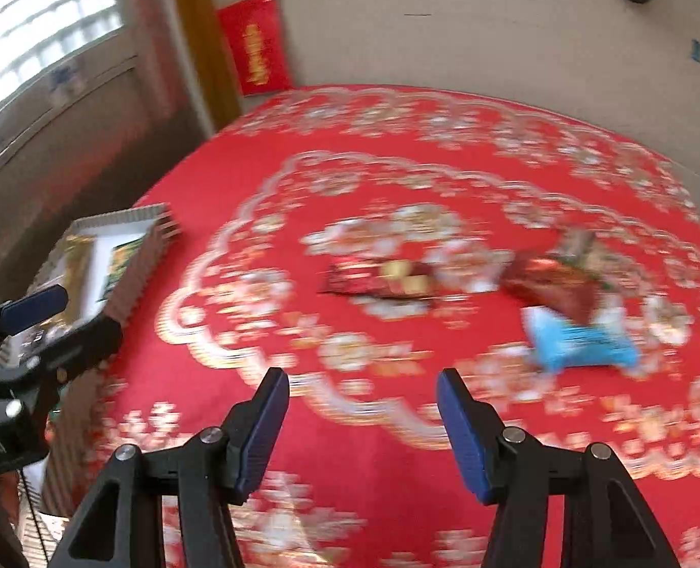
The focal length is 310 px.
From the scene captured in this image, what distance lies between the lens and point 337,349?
0.202m

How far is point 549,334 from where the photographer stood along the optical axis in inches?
6.67

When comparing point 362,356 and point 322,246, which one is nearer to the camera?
point 362,356

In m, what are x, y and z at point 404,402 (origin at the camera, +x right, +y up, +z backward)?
(0.032, -0.070, -0.175)

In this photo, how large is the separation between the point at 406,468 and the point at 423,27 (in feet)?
2.091

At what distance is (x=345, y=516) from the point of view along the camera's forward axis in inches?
5.36

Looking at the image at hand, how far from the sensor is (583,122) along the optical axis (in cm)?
40.2

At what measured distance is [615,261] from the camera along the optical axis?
21.4cm

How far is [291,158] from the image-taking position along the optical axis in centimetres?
36.8

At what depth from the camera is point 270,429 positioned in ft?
0.303

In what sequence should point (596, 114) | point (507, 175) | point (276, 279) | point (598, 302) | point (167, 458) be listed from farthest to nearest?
point (596, 114), point (507, 175), point (276, 279), point (598, 302), point (167, 458)

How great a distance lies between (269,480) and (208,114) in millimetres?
769

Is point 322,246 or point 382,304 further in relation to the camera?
point 322,246

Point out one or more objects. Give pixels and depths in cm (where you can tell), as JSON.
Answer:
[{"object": "window", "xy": [35, 25]}, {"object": "red packet", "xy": [557, 281], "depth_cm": 18.5}, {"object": "beige wall", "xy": [468, 25]}, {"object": "red patterned tablecloth", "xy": [366, 457], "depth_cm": 15.7}, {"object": "dark red bar", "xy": [384, 279], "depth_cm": 22.1}, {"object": "light blue packet", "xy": [577, 340], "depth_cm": 15.6}]

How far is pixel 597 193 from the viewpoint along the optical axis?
0.902 feet

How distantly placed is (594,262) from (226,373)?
0.288 m

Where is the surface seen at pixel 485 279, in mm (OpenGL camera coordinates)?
(102, 4, -221)
